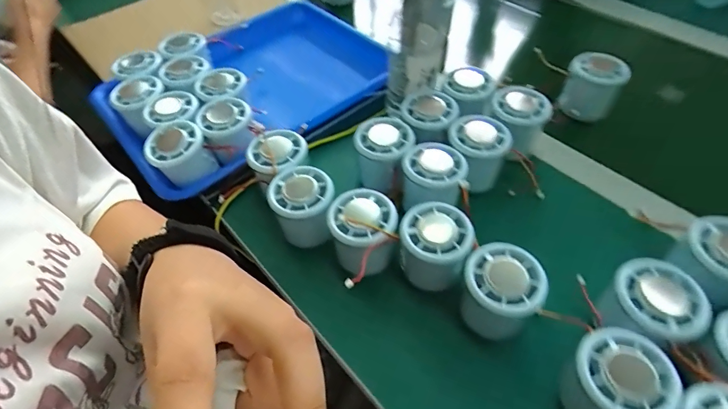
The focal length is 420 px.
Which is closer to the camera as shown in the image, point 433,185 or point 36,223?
point 36,223

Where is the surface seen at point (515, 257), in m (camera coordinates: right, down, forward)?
(0.114, 0.040, 0.314)

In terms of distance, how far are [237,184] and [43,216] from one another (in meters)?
0.189

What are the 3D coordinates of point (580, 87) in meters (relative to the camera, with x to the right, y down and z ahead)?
(0.248, -0.134, 0.478)

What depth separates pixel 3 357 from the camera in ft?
0.597

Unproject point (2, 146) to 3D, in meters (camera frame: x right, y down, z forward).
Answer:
(-0.225, -0.036, 0.259)

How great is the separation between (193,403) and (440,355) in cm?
24.6

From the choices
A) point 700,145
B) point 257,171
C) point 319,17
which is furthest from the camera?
point 700,145

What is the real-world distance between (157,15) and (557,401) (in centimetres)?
104.6

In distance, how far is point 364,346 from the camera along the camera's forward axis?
37.1 centimetres

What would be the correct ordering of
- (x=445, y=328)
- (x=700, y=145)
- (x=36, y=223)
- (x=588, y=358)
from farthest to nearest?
(x=700, y=145)
(x=445, y=328)
(x=588, y=358)
(x=36, y=223)

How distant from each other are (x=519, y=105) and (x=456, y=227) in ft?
0.569

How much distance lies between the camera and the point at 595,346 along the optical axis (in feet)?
0.883

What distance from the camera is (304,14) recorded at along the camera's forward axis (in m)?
0.617

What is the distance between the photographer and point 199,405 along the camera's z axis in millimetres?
139

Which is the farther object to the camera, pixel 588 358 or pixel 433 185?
pixel 433 185

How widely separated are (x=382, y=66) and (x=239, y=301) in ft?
1.295

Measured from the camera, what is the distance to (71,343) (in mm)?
216

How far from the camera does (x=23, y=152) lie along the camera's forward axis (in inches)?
10.78

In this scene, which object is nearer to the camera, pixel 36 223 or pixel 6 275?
pixel 6 275

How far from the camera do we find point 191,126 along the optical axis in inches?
16.56

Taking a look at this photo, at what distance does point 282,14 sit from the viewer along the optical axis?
627 mm

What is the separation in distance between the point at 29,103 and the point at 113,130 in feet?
0.650
